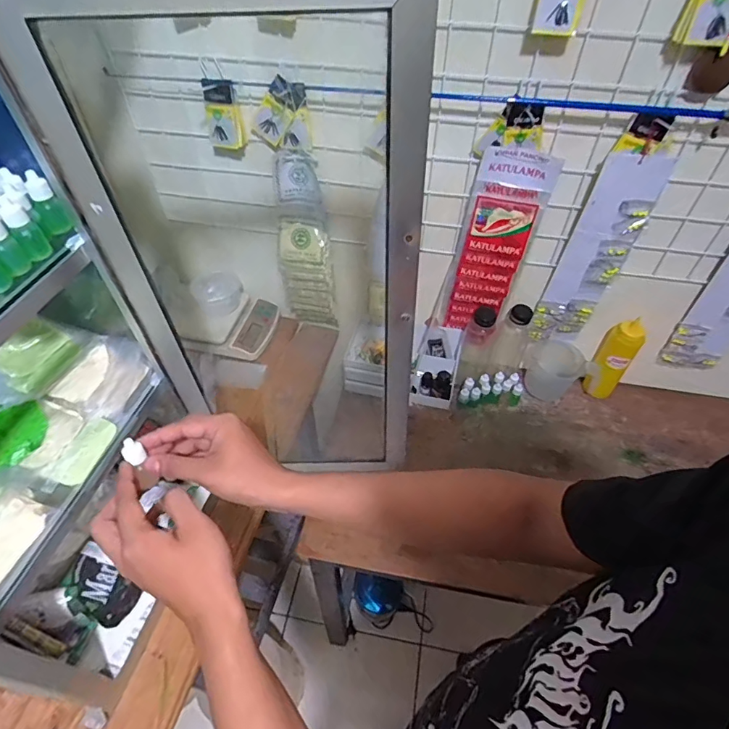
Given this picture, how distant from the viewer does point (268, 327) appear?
990 mm

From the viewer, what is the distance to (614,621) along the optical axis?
0.967 ft

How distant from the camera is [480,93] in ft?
2.176

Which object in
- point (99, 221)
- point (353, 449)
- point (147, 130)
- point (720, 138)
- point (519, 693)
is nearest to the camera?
point (519, 693)

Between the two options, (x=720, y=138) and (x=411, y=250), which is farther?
(x=720, y=138)

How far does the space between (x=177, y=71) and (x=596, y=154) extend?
2.086 feet

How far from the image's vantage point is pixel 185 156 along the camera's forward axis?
32.21 inches

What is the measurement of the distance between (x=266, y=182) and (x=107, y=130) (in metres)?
0.276

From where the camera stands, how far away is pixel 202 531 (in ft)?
1.277

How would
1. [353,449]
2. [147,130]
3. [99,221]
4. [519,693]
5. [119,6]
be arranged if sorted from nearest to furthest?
[119,6] → [519,693] → [99,221] → [147,130] → [353,449]

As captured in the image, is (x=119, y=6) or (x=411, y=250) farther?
(x=411, y=250)

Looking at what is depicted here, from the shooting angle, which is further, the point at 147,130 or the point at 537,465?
the point at 537,465

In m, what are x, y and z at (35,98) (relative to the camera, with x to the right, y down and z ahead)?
(-0.234, -0.189, 0.334)

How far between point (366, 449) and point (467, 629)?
731 millimetres

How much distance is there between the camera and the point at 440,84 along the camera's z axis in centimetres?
67.1

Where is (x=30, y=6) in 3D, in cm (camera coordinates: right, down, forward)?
(-21.1, -22.6, 29.7)

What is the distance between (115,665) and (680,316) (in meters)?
1.025

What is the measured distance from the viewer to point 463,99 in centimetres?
65.1

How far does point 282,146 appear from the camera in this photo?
2.470 feet

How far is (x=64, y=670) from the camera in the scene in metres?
0.477

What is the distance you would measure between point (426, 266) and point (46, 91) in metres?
0.667

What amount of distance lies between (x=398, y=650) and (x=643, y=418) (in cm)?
93.3

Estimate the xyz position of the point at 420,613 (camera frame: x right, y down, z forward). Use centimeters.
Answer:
(16.3, 72.1, 136.1)
